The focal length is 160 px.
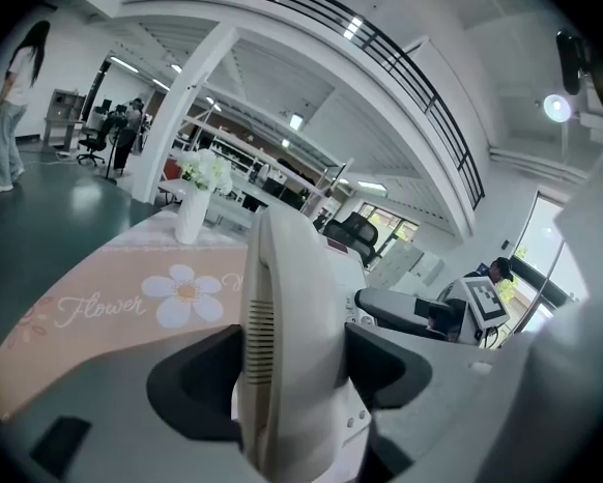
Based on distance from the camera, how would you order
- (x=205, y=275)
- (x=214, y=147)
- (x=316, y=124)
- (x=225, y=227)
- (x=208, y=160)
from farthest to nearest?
(x=214, y=147) > (x=316, y=124) > (x=225, y=227) > (x=205, y=275) > (x=208, y=160)

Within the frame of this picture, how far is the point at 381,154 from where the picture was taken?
2742 millimetres

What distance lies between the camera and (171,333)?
19.2 cm

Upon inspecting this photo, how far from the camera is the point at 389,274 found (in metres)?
3.416

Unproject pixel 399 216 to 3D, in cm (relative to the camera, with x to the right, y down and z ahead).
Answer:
(302.4, -79.4, 440.1)

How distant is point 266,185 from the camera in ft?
7.409

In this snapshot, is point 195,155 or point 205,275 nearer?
point 195,155

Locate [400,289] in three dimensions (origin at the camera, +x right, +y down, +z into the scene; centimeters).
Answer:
(214.0, 102.5, 299.4)

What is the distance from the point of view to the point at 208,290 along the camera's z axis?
1.052ft

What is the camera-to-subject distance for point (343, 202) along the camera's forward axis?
212.57 inches

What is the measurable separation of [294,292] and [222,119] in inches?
281.72

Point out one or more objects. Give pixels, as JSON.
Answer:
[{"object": "handset", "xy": [275, 320]}]

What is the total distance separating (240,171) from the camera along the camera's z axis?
577.0 centimetres

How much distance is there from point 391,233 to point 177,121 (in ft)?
17.919

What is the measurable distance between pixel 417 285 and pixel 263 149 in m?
6.413

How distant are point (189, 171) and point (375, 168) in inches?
160.29

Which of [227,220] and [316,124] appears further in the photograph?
[316,124]

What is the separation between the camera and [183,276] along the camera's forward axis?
12.06 inches
